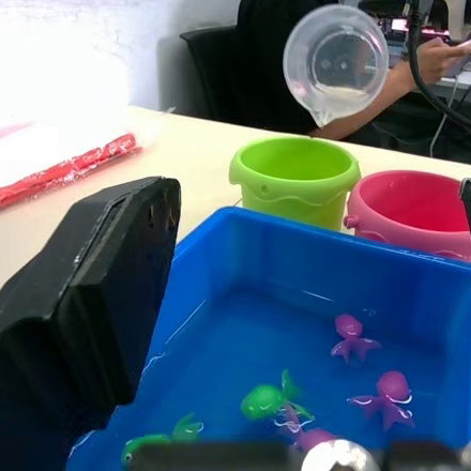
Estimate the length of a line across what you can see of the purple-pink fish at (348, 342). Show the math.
Real size ~ 2.7 cm
Opposite edges: (336, 329), (364, 358)
Size in the image = sqrt((364 - 336)**2 + (358 - 329)**2) = 40 px
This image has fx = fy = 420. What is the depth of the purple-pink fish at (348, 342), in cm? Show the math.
Distance = focal length * real size / size in the image = 420 * 2.7 / 40 = 28.4 cm
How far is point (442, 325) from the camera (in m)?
0.28
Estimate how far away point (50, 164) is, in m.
0.51
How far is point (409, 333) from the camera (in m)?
0.29
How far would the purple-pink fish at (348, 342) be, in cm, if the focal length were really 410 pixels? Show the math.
Distance = focal length * real size / size in the image = 410 * 2.7 / 40 = 27.7 cm
